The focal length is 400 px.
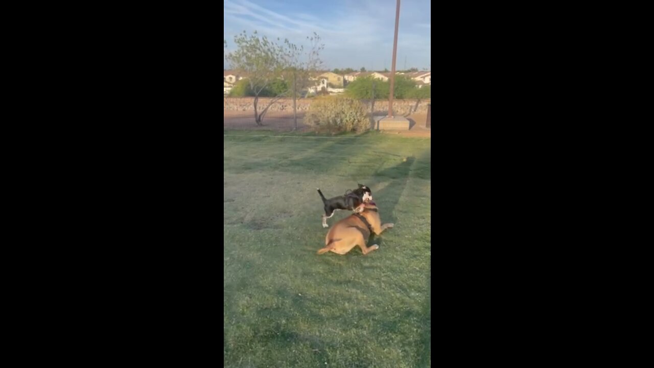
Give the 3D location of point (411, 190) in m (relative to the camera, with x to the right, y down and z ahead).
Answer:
(0.65, 0.05, 3.09)

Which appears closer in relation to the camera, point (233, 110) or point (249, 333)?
point (249, 333)

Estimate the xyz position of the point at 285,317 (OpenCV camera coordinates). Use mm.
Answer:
(-184, 594, 1793)

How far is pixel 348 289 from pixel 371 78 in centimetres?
132

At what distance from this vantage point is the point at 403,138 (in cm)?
312

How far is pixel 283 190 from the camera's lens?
3.29 m

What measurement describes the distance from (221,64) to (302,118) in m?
2.50

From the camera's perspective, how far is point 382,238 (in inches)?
104

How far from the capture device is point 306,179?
3426mm

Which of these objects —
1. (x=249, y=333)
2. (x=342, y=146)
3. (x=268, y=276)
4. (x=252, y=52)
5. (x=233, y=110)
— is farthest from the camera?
(x=342, y=146)

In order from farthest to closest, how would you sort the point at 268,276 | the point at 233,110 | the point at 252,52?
1. the point at 252,52
2. the point at 233,110
3. the point at 268,276

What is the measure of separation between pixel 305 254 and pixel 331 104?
5.59 ft

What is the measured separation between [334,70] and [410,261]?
1294 millimetres

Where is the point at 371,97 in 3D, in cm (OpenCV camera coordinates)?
(34, -65, 301)

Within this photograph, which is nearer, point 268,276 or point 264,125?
point 268,276

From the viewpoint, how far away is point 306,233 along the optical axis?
2.68 meters

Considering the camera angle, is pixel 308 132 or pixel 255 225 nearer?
pixel 255 225

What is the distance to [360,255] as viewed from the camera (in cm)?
240

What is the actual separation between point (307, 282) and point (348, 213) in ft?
2.84

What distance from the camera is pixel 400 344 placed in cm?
162

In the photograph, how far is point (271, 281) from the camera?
2088 millimetres

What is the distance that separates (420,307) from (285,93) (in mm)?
2805

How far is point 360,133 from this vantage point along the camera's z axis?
3879 mm
